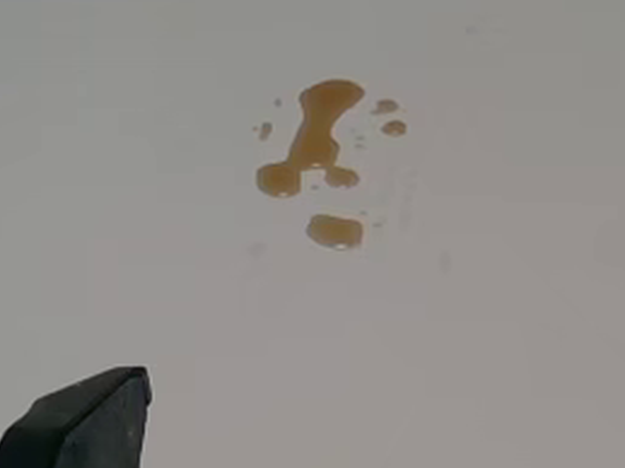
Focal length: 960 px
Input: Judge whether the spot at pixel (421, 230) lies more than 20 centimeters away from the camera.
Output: yes
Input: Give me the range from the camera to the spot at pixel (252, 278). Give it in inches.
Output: about 11.1 inches
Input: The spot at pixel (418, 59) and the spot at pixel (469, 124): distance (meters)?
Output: about 0.048 meters
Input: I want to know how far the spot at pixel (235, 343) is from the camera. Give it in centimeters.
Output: about 25.9 centimeters
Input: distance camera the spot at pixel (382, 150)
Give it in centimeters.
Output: about 34.0 centimeters
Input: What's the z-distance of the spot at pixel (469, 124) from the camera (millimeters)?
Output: about 358 millimeters
